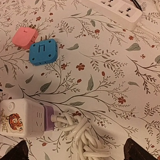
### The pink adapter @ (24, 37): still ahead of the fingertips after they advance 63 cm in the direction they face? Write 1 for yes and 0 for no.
0

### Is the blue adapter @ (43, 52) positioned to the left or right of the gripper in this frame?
Left.

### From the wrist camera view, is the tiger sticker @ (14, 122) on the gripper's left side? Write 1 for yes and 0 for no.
1

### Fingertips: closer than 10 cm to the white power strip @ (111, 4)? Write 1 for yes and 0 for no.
0

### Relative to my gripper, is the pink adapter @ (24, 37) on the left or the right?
Left.

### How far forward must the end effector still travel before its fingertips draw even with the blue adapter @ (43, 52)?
~21.5 cm.

